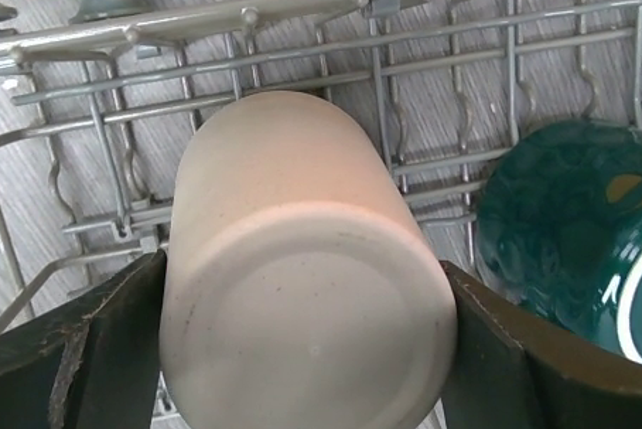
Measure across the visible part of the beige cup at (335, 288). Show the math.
Actual size ≈ 5.9 cm
Edges: (167, 271), (454, 300)
Size in the image = √((454 − 167)² + (300 − 271)²) = 288 px
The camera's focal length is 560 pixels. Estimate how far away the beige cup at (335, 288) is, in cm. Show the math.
Distance from the camera = focal length × actual size ÷ size in the image = 560 × 5.9 ÷ 288 = 11.5 cm
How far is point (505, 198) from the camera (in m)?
0.232
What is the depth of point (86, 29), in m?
0.136
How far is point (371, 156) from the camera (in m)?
0.151
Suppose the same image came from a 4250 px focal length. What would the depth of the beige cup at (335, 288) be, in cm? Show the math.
Distance from the camera = focal length × actual size ÷ size in the image = 4250 × 5.9 ÷ 288 = 87.1 cm
